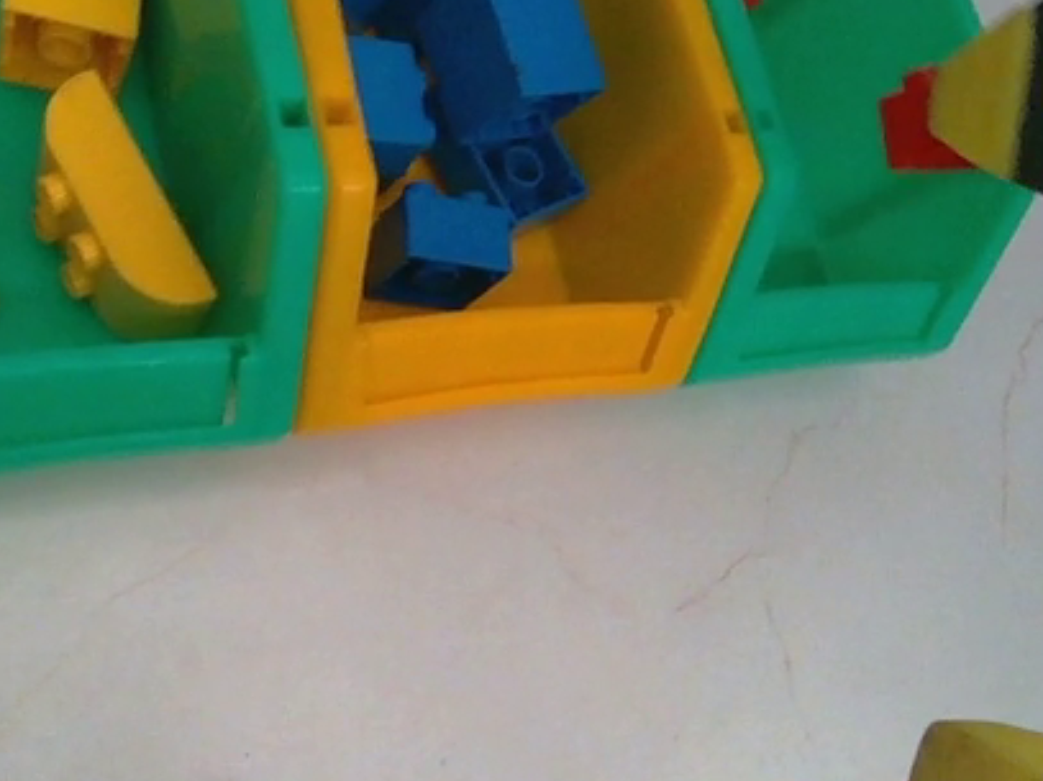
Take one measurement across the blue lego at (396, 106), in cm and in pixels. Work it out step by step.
Real span: about 3.5 cm
Edge pixels: (382, 38), (409, 166)
Apparent span = sqrt((409 - 382)^2 + (166 - 38)^2) = 131 px
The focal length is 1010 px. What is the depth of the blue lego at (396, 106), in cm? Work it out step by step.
Depth = focal length * real span / apparent span = 1010 * 3.5 / 131 = 27.0 cm
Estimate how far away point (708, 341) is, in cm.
28.3
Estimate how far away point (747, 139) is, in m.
0.258
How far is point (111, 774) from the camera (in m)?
0.230
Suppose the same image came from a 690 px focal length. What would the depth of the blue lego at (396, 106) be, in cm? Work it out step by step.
Depth = focal length * real span / apparent span = 690 * 3.5 / 131 = 18.4 cm
